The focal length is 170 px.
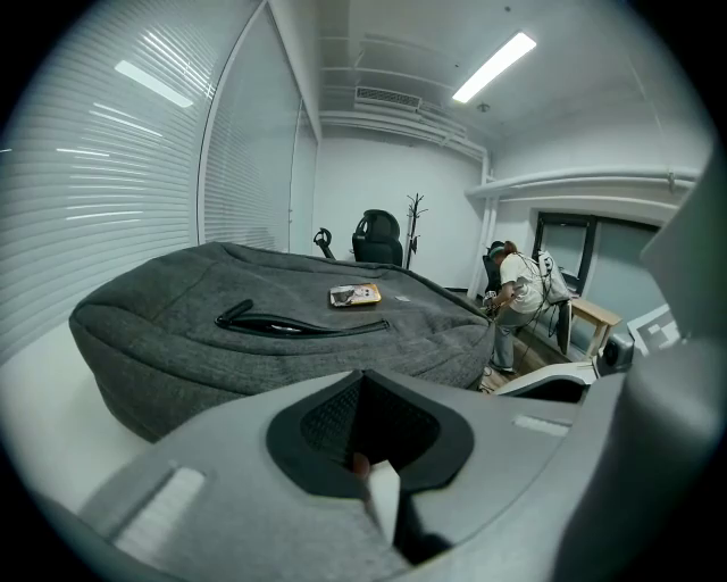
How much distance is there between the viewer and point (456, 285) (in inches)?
127.05

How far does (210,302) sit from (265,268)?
6.24 inches

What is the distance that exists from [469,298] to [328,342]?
3677 millimetres

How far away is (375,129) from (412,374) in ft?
10.78

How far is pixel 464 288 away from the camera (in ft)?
10.68

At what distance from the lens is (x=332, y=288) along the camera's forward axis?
25.6 cm

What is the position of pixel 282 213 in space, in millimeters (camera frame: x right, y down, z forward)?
(-694, -644, 1340)

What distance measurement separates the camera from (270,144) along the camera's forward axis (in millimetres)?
903

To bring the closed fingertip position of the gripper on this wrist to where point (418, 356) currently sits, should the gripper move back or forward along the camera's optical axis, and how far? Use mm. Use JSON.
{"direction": "forward", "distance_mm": 28}

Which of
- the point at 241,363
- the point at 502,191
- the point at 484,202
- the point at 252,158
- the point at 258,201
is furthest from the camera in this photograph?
the point at 484,202

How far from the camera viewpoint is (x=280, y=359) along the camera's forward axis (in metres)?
0.11

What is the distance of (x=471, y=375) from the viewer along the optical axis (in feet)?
0.38

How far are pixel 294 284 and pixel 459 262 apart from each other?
3.51 metres

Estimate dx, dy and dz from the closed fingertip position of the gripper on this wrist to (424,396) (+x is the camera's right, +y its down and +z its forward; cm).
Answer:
(1.9, -0.6, -4.5)

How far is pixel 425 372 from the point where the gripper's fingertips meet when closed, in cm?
4.3

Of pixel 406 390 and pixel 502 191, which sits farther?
pixel 502 191

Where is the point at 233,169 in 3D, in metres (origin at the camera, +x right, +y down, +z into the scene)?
(-0.627, -0.572, 0.617)

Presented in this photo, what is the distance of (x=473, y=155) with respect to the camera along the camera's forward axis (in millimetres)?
2316

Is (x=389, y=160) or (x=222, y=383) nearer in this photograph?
(x=222, y=383)

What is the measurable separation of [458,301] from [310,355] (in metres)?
0.23

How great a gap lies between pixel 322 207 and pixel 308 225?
51.6cm

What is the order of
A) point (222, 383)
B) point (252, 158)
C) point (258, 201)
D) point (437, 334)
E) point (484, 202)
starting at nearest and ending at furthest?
point (222, 383) → point (437, 334) → point (252, 158) → point (258, 201) → point (484, 202)

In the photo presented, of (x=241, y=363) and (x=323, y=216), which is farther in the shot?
(x=323, y=216)

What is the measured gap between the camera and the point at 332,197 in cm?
256.8

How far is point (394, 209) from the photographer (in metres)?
2.73

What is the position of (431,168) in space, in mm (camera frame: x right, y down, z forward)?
(1212, -2096, 2555)

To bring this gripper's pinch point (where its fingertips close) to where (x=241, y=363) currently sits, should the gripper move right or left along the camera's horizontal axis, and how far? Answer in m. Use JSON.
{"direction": "left", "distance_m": 0.083}
